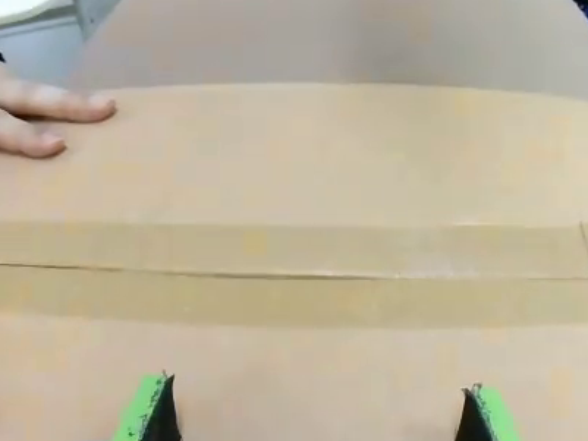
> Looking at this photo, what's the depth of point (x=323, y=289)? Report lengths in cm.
18.6
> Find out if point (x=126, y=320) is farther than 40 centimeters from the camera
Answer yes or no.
No
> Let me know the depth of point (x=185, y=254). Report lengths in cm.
19.9
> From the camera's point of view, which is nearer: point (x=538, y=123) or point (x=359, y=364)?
point (x=359, y=364)
